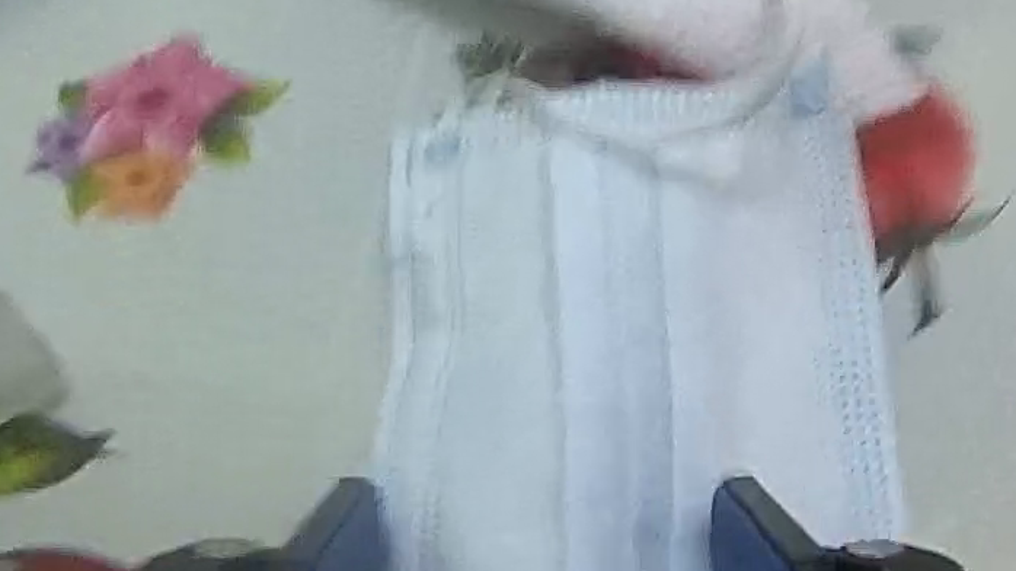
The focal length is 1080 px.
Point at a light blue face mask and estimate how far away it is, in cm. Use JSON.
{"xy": [635, 281], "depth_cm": 19.7}
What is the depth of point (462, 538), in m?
0.17
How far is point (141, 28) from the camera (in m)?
0.26
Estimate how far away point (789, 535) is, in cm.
12.4
